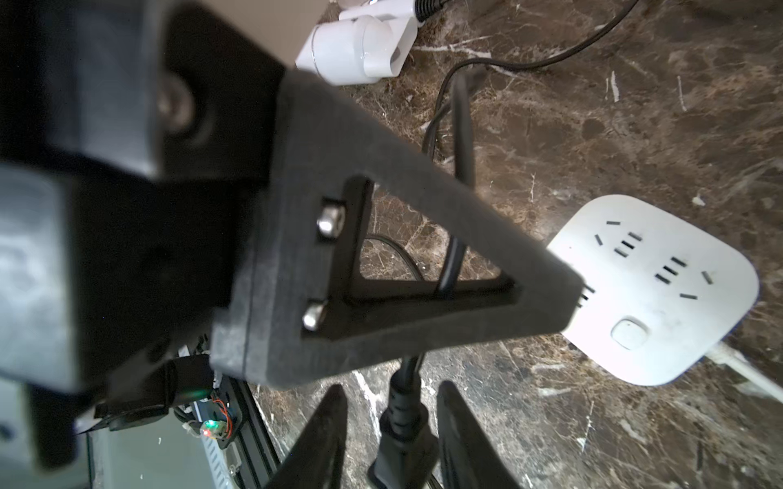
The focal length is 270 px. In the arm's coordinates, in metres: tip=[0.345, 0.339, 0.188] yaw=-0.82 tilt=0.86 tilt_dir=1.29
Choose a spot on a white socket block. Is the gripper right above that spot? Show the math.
White socket block: at (661, 296)
Going straight down, the gripper lands at: (391, 399)
Gap right in the image ≈ 0.109 m
Gap up in the image ≈ 0.039 m
Image right, in the arm's axes = (cos(yaw), sin(yaw)) = (cos(-0.82), sin(-0.82)) = (0.682, -0.731)
Image up, in the arm's axes = (-sin(yaw), cos(yaw)) = (0.731, 0.682)
Move = gap right · image right + gap up · image up = 0.109 · (0.682, -0.731) + 0.039 · (0.731, 0.682) = (0.103, -0.053) m
Target = tip + move = (0.345, 0.339) + (0.103, -0.053) = (0.448, 0.286) m
Length of the move = √(0.103² + (-0.053)²) = 0.116 m
Lined up (within 0.02 m)? 0.116 ≥ 0.02, so no
